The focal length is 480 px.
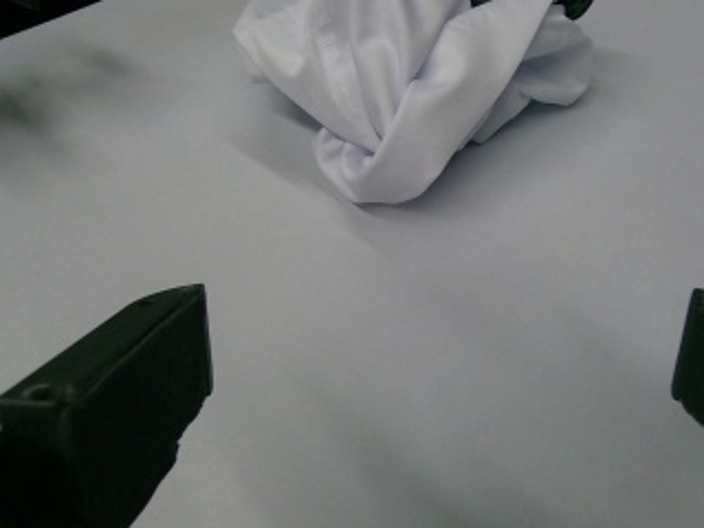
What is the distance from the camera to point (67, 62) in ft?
1.378

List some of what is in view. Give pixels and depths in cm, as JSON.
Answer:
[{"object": "white cloth", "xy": [423, 89], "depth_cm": 19.3}]

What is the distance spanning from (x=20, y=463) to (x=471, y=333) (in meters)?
0.136

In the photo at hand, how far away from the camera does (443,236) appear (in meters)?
0.201

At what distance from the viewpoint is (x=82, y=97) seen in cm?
36.7

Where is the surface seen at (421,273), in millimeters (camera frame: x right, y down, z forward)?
(28, 4, 190)

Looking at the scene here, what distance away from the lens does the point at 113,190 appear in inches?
10.97

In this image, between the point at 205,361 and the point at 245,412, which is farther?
the point at 245,412

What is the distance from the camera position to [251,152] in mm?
273

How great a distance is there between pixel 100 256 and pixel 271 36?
0.441 feet

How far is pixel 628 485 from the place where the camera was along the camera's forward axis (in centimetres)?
12.5

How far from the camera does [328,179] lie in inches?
9.55

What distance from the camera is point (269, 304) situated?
0.647 feet

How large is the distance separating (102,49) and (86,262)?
273 mm

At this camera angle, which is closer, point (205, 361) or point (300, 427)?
point (205, 361)

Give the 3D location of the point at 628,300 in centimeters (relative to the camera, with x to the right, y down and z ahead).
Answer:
(9.8, 1.3, 16.2)

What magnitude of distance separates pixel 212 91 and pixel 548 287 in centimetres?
26.4

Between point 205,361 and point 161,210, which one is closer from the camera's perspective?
point 205,361
